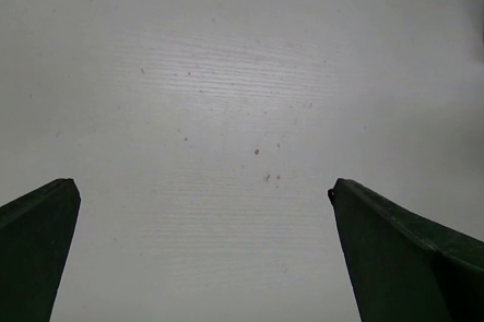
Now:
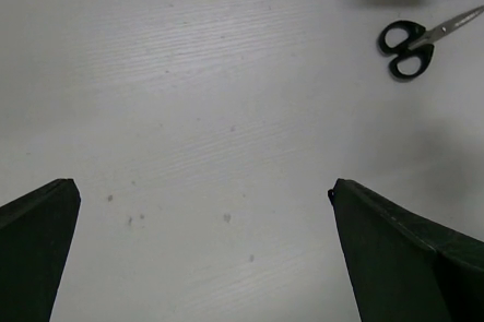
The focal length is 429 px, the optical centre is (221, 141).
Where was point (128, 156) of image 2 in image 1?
[278, 121]
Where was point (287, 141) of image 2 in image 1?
[406, 152]
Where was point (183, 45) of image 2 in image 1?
[340, 45]
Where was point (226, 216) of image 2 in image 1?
hidden
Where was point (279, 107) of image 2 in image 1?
[404, 121]
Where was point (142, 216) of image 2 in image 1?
[278, 177]
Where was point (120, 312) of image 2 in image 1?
[240, 258]
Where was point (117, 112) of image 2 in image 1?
[278, 82]
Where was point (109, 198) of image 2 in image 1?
[255, 151]
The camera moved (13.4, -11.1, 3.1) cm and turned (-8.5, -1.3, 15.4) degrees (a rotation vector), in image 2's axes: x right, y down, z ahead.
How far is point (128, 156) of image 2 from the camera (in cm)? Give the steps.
In image 1: (278, 121)
Lens distortion: small
With the camera's turn undone = (278, 121) rotated by (8.5, 1.3, -15.4) degrees = (273, 41)
Disparity in x = 273 - 128 = 145 px
Pixels from centre = 273 - 221 = 52 px
Depth = (focal length * move right - pixels from centre * move ahead) / disparity = (429 * 13.4 - 52 * 3.1) / 145 = (5748.6 - 161.2) / 145 = 5587.4 / 145 = 38.5 cm
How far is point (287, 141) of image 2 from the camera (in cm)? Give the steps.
In image 1: (406, 152)
Lens distortion: small
With the camera's turn undone = (406, 152) rotated by (8.5, 1.3, -15.4) degrees = (408, 36)
Disparity in x = 408 - 287 = 121 px
Pixels from centre = 408 - 221 = 187 px
Depth = (focal length * move right - pixels from centre * move ahead) / disparity = (429 * 13.4 - 187 * 3.1) / 121 = (5748.6 - 579.7) / 121 = 5168.9 / 121 = 42.7 cm
